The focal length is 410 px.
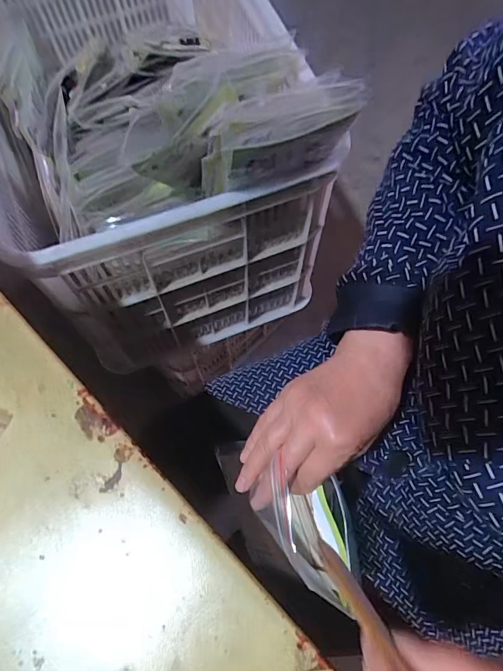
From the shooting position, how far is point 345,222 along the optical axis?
1382mm

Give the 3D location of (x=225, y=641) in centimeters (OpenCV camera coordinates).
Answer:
(-1.7, 19.6, 22.1)

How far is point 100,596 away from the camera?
235mm

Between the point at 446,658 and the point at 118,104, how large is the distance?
0.803m

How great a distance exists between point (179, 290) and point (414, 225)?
14.04 inches

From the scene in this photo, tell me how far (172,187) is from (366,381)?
0.450 meters

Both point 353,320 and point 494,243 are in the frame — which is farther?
point 353,320

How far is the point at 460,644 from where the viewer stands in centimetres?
35.5

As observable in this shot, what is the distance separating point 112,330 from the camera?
627 mm

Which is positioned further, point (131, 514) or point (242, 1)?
point (242, 1)

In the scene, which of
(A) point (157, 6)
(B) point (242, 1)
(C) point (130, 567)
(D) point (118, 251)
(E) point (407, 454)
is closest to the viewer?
(C) point (130, 567)

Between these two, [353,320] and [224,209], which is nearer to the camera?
[353,320]

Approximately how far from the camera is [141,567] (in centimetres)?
24.1

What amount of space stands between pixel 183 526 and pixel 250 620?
0.074m

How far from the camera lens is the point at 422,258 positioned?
0.314 metres

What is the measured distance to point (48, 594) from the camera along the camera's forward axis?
23.7 centimetres

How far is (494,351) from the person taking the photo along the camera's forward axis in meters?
0.207

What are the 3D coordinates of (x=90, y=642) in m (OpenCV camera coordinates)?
(-0.102, 0.196, 0.222)

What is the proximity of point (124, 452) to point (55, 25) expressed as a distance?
0.871 m

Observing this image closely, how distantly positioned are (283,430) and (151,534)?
0.118 m

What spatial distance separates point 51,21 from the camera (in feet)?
2.826

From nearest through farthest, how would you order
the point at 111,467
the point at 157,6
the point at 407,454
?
the point at 111,467 → the point at 407,454 → the point at 157,6

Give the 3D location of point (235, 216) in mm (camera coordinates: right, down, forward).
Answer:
(-16, -121, 514)
